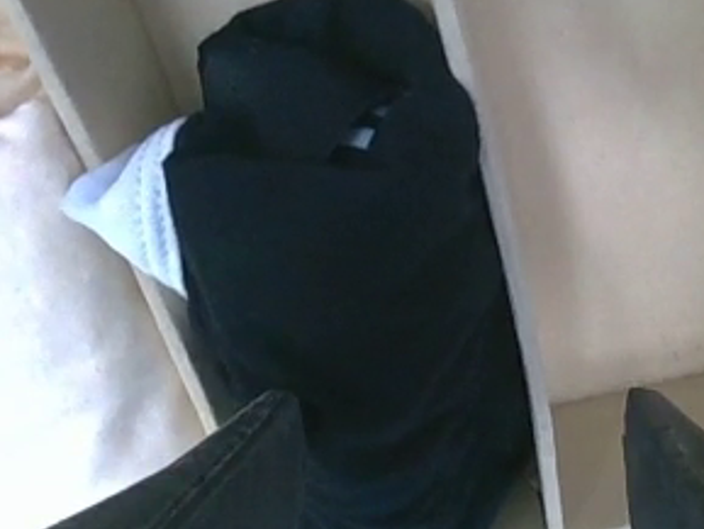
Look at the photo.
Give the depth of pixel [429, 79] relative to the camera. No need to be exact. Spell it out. Fifteen centimetres.
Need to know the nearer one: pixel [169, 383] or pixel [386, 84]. Pixel [386, 84].
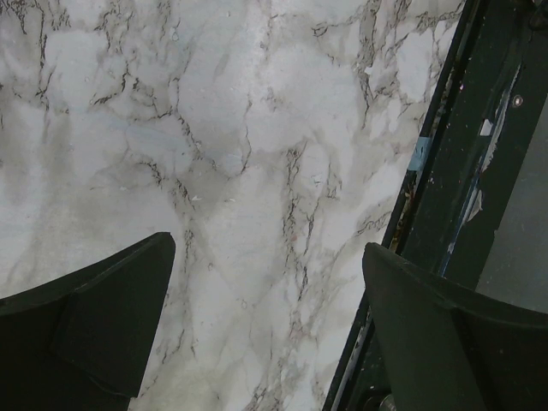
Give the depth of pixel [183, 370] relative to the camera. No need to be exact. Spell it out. Twenty-five centimetres.
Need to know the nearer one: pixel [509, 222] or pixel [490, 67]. Pixel [490, 67].
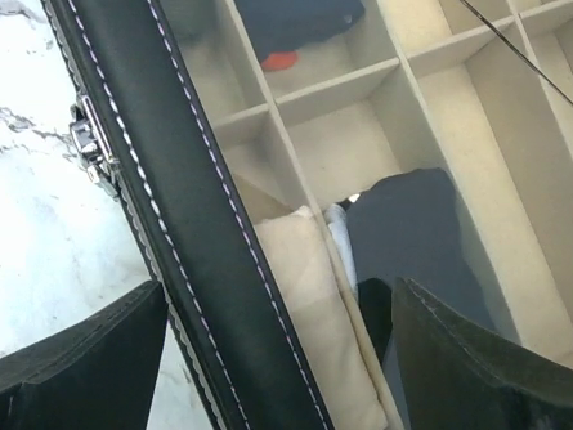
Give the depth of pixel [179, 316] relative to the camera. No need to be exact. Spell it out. Fourteen centimetres.
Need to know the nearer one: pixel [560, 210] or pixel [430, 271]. Pixel [430, 271].
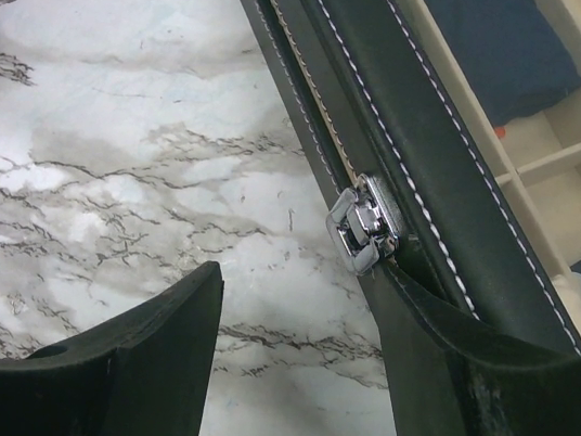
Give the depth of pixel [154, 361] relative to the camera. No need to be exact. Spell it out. Nine centimetres.
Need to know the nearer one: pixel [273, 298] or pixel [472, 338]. Pixel [472, 338].
